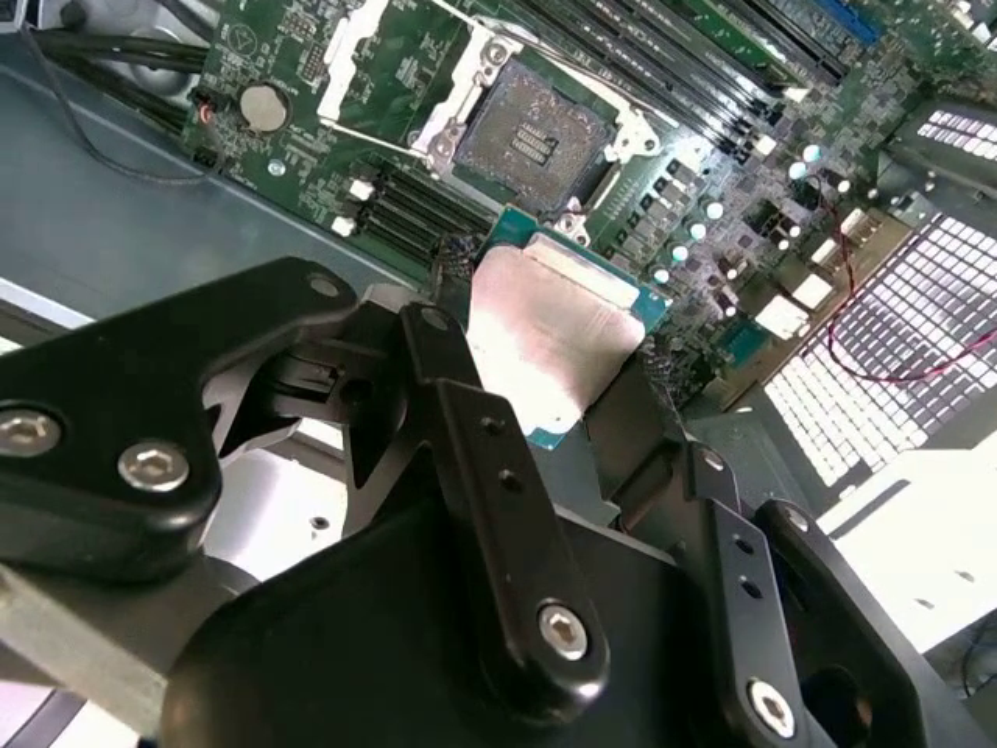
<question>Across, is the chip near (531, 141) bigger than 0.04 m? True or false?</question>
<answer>true</answer>
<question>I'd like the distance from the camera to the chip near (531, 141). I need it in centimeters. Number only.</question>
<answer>28.9</answer>
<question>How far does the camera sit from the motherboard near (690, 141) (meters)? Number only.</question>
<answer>0.290</answer>
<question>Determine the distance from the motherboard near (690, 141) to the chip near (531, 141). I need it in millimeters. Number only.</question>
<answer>75</answer>
